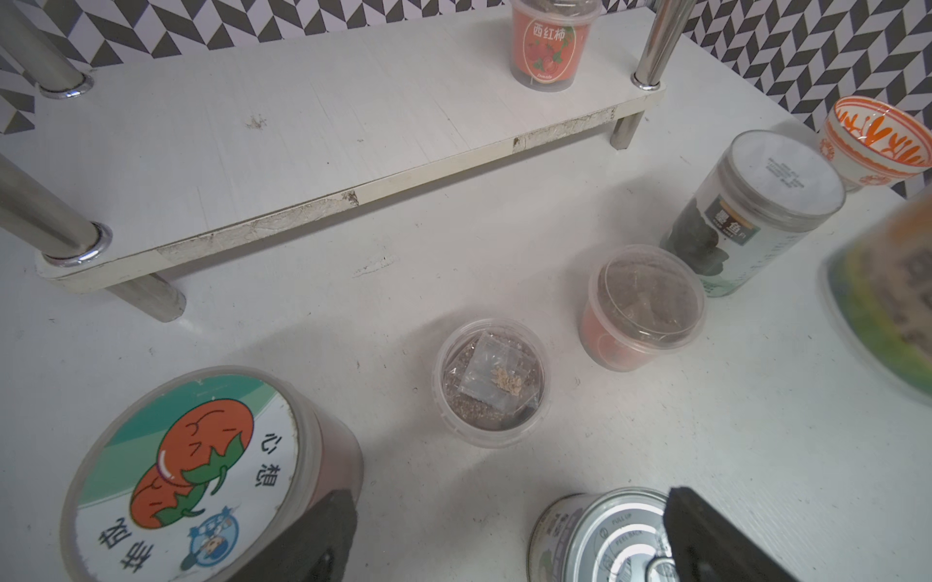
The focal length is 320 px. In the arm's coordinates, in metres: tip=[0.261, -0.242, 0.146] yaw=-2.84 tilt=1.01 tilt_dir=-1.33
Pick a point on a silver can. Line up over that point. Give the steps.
Silver can: pixel (600, 536)
Spot straight below the gripper: (475, 508)
Offset right in the image ≈ 0.050 m
Offset up in the image ≈ -0.011 m
Image right, in the arm's axes = (cos(yaw), sin(yaw)) = (cos(-2.84), sin(-2.84)) = (-0.955, -0.297)
Image up, in the arm's axes = (-sin(yaw), cos(yaw)) = (0.297, -0.955)
Move = offset right * image right + offset up * image up = 0.050 * (-0.955, -0.297) + (-0.011) * (0.297, -0.955) = (-0.051, -0.004) m
Target = tip + move = (0.261, -0.242) + (-0.051, -0.004) = (0.210, -0.246) m
Distance to move = sqrt((-0.051)^2 + (-0.004)^2) = 0.051 m
Already lined up (within 0.02 m)? 0.051 >= 0.02, so no
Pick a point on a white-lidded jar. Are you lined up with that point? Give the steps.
White-lidded jar: pixel (772, 190)
Spot straight below the gripper: (475, 508)
Offset right in the image ≈ 0.194 m
Offset up in the image ≈ 0.177 m
Image right, in the arm's axes = (cos(yaw), sin(yaw)) = (cos(-2.84), sin(-2.84)) = (-0.955, -0.297)
Image up, in the arm's axes = (-sin(yaw), cos(yaw)) = (0.297, -0.955)
Move = offset right * image right + offset up * image up = 0.194 * (-0.955, -0.297) + 0.177 * (0.297, -0.955) = (-0.133, -0.227) m
Target = tip + move = (0.261, -0.242) + (-0.133, -0.227) = (0.128, -0.469) m
Distance to move = sqrt((-0.133)^2 + (-0.227)^2) = 0.263 m
Lined up (within 0.02 m)? 0.263 >= 0.02, so no
